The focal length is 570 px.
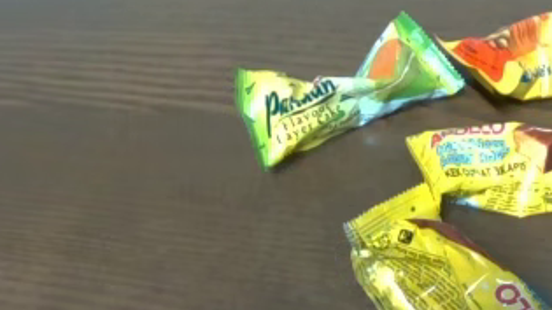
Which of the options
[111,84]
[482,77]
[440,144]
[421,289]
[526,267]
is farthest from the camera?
[111,84]

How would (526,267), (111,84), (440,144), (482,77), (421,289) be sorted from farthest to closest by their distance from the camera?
1. (111,84)
2. (482,77)
3. (440,144)
4. (526,267)
5. (421,289)

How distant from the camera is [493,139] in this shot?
0.262 metres

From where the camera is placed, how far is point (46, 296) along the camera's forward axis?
27.2 centimetres

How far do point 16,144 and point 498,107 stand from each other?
11.02 inches

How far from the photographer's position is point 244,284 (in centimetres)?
26.0

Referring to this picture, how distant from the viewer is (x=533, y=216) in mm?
260

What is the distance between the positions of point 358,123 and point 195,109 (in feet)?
0.329

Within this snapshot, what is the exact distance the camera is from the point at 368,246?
0.750 ft

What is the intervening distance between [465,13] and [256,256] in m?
0.230

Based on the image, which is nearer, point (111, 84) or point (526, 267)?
point (526, 267)

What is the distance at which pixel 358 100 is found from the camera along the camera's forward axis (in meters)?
0.302

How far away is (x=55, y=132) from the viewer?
0.352 m

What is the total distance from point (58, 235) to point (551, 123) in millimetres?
265

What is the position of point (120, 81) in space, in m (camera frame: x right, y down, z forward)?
(-0.098, -0.047, 0.378)

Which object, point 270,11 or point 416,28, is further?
point 270,11

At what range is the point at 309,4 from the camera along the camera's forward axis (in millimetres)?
412

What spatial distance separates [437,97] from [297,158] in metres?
0.091

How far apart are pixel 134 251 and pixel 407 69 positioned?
6.66 inches

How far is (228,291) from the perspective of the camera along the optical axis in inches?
10.17

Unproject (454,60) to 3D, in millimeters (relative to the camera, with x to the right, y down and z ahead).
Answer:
(108, -57, 331)

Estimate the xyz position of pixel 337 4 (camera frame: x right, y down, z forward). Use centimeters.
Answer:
(4.5, -10.9, 40.7)

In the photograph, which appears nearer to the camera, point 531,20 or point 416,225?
point 416,225
